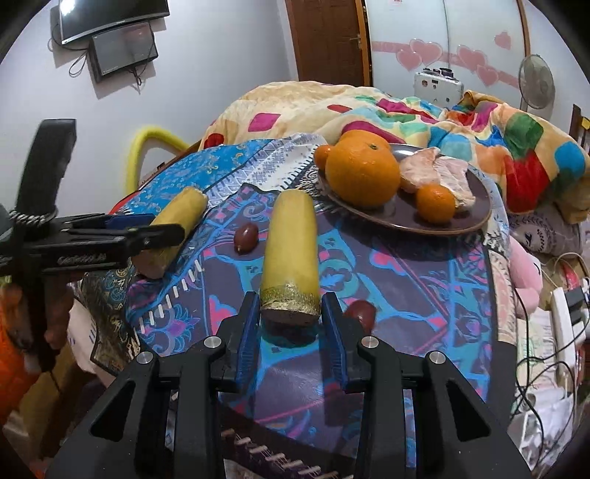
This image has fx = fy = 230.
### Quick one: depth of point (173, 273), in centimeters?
about 17.8 centimeters

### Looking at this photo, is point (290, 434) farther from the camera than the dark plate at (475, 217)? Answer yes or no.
no

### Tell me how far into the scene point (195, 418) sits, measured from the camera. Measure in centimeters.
about 4.3 centimeters

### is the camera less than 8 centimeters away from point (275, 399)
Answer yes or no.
no

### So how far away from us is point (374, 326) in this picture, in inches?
about 5.0 inches

